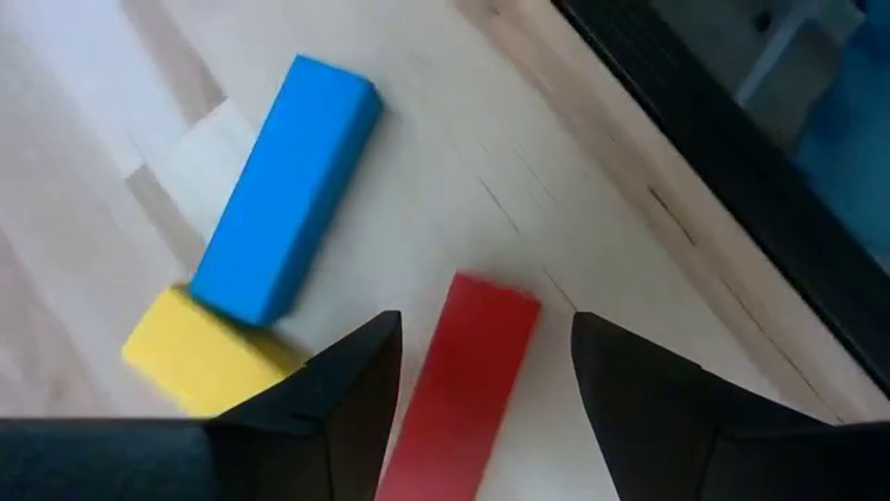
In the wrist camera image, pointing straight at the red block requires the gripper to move down.
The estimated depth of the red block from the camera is 12 cm.
